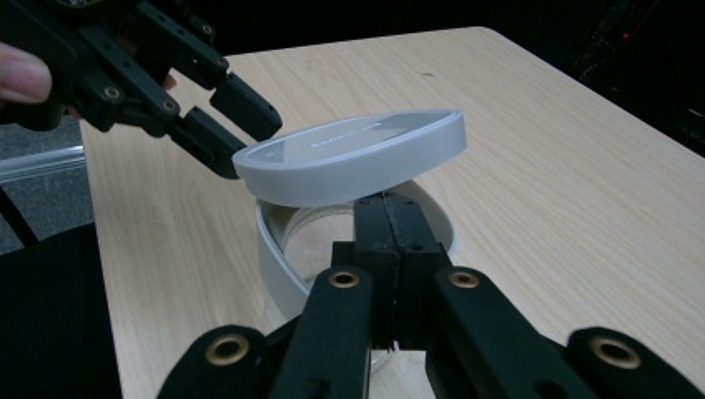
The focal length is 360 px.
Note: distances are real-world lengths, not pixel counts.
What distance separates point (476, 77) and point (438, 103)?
100 millimetres

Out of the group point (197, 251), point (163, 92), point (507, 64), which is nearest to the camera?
point (163, 92)

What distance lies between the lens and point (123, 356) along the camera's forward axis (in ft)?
0.643

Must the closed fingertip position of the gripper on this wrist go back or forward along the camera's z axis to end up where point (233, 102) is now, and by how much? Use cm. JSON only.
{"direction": "forward", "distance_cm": 8.7}

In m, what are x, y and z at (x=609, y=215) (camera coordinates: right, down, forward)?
(0.236, 0.015, 0.329)

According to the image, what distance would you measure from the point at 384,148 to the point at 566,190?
0.321m

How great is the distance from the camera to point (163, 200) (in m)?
0.270

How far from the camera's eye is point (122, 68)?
0.509 ft

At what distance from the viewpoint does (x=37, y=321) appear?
0.255 meters

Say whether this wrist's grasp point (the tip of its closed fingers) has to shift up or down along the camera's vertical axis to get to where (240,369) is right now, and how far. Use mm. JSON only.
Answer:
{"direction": "down", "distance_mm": 18}

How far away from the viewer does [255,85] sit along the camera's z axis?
38.8 cm

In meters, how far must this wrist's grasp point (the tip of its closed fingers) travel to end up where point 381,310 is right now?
0.040

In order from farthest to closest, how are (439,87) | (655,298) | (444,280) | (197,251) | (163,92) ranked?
(439,87), (655,298), (197,251), (163,92), (444,280)

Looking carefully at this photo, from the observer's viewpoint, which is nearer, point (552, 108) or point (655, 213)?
point (655, 213)

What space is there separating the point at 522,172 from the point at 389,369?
23.9 cm

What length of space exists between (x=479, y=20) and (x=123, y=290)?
59.88 inches

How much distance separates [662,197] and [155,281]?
457mm

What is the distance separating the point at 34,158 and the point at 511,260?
125.1 cm

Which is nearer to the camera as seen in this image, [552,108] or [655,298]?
[655,298]

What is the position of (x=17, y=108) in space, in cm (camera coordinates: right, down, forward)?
(-17.6, -4.8, 18.9)

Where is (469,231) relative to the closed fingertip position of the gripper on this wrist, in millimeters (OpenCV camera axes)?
(86, 20, 179)

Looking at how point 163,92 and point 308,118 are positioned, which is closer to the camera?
point 163,92

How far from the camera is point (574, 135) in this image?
411 millimetres

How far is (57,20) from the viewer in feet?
0.475

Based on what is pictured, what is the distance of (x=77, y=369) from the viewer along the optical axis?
0.771 feet

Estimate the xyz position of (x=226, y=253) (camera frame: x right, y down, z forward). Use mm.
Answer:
(-86, 37, 247)

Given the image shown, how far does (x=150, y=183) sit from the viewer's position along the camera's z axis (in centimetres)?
27.9
